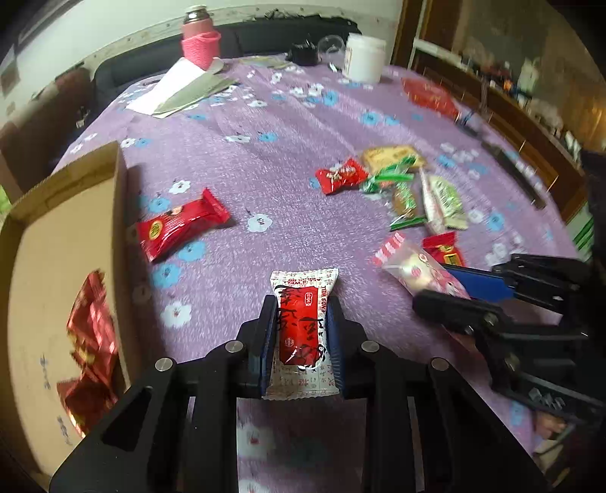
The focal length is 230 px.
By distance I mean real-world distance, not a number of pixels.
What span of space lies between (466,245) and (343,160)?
0.482 feet

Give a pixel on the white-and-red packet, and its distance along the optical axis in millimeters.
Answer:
(303, 326), 108 millimeters

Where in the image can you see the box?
(57, 234)

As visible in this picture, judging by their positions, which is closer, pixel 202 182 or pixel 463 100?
pixel 202 182

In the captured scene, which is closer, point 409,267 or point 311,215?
point 409,267

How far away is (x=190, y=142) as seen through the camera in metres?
0.229

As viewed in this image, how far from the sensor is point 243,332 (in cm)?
9.1

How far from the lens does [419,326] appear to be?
0.135 meters

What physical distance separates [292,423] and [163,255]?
141 millimetres

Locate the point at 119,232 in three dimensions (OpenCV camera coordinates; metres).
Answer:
(-0.134, -0.011, 0.135)

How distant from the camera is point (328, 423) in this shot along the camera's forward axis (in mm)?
101

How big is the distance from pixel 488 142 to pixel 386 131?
0.927 feet

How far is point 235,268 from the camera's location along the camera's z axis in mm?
151

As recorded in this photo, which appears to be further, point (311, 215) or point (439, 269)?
point (311, 215)

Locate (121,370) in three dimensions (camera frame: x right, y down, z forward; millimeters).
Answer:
(-110, 75, 96)

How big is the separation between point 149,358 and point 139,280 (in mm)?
58

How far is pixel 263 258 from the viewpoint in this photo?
0.513 feet

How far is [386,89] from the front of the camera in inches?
14.81

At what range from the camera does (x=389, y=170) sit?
7.46 inches
